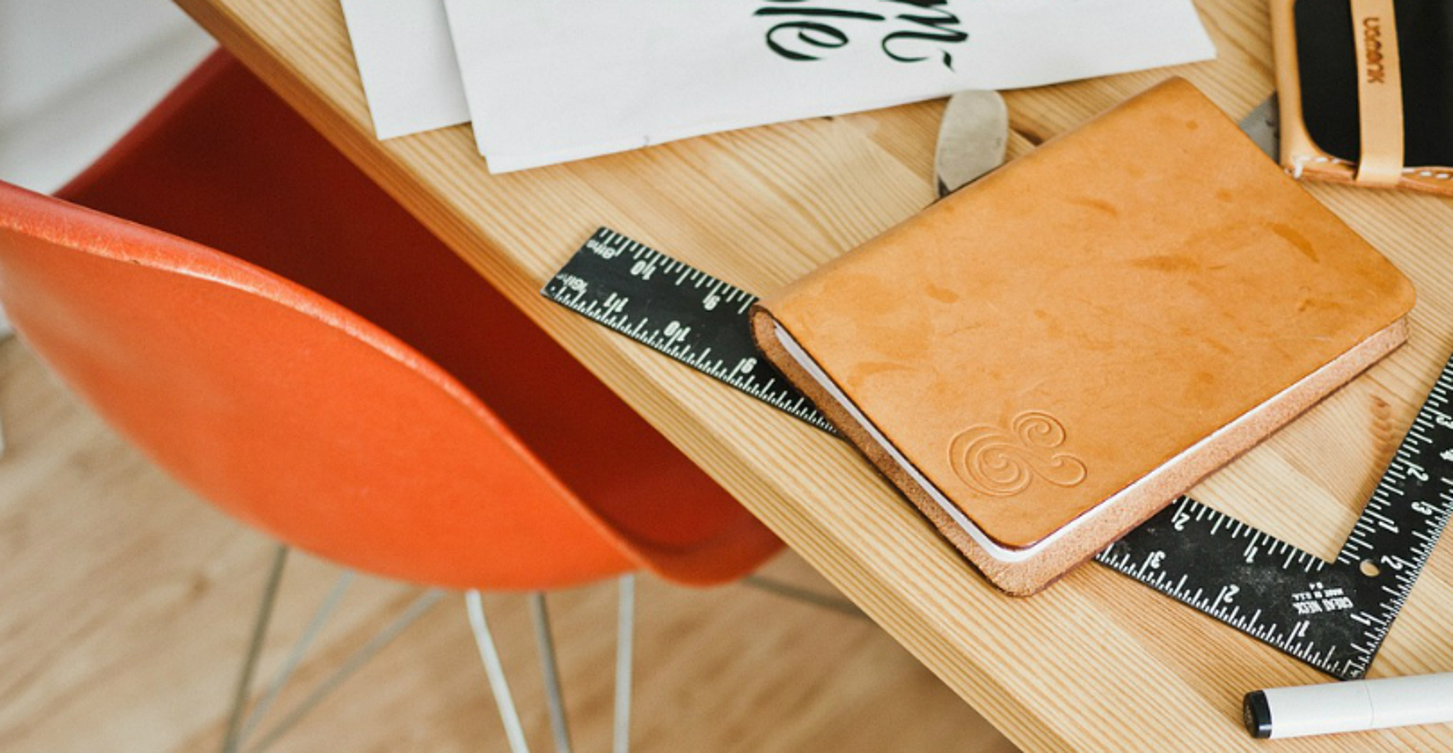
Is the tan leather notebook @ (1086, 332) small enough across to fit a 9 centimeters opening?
no

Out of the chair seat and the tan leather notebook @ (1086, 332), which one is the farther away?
chair seat

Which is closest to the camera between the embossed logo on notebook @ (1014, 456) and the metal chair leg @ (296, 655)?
embossed logo on notebook

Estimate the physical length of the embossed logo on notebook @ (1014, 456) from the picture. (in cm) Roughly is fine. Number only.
4

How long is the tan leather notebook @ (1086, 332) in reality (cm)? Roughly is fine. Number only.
20

